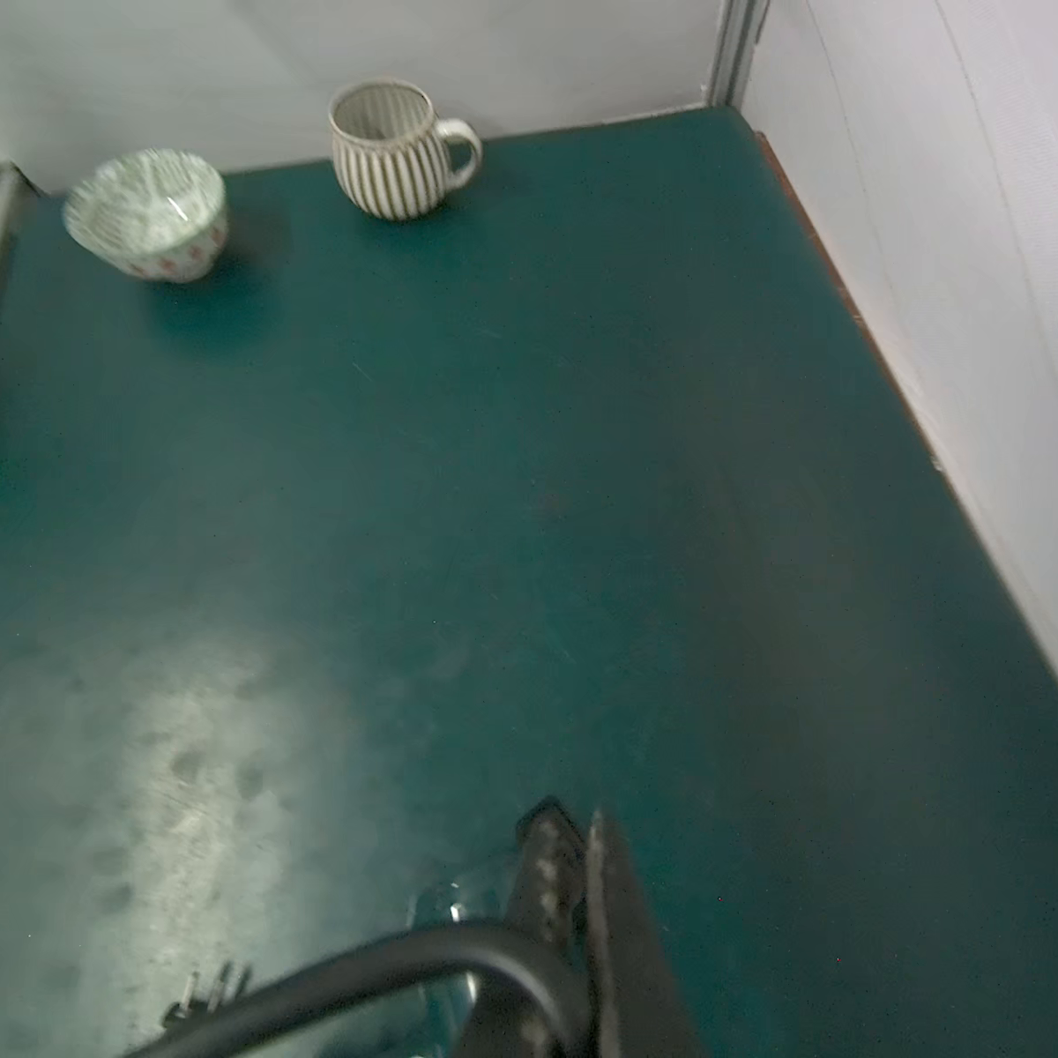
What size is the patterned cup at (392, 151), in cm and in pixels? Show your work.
True size ≈ 11.0 cm
Edge pixels: (355, 203), (430, 101)
Size in the image = √((430 − 355)² + (203 − 101)²) = 127 px
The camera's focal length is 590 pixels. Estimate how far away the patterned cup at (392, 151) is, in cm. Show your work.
Depth = focal length × true size / size in the image = 590 × 11.0 / 127 = 51.1 cm
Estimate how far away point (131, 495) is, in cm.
43.9
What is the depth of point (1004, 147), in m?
0.39
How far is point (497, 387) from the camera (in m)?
0.50
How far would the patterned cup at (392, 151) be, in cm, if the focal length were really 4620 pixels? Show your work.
Depth = focal length × true size / size in the image = 4620 × 11.0 / 127 = 400.2 cm
